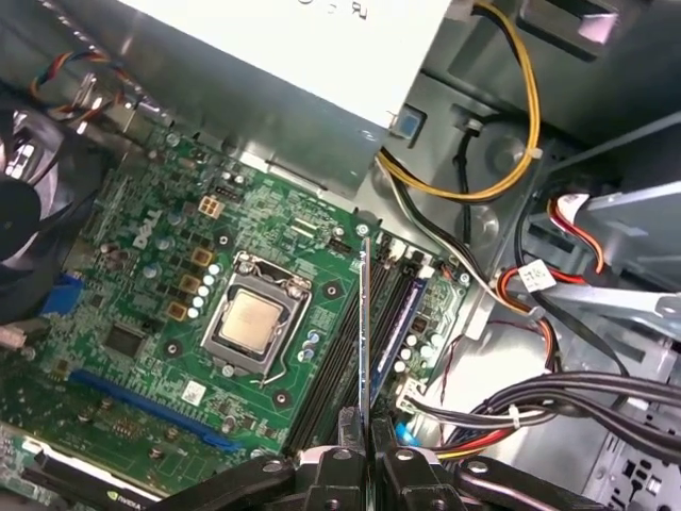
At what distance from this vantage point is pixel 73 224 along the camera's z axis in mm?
210

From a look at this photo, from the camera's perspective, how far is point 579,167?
24.0 cm

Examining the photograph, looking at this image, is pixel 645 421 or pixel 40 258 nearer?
pixel 40 258

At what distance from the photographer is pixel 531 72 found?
0.198 metres

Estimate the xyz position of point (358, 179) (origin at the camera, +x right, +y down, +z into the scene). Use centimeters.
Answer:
(0.9, -4.0, 20.9)

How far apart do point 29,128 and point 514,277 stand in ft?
0.807

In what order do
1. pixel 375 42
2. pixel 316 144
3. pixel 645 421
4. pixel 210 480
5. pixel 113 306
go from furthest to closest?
pixel 645 421
pixel 113 306
pixel 316 144
pixel 375 42
pixel 210 480

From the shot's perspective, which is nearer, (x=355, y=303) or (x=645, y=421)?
(x=355, y=303)

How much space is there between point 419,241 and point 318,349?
9.6cm

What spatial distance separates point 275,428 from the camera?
264 millimetres

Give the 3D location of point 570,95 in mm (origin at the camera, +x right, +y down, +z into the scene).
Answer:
(128, -91, 230)

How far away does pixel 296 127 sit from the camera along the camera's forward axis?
171 millimetres

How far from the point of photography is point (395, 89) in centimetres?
12.7

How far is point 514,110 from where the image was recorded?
0.902ft

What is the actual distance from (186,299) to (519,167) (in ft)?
0.675

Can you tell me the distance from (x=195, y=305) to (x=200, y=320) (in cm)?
1.3

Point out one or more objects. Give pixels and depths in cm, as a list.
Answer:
- green motherboard [137, 320]: 26.2 cm

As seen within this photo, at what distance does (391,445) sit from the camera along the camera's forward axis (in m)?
0.117
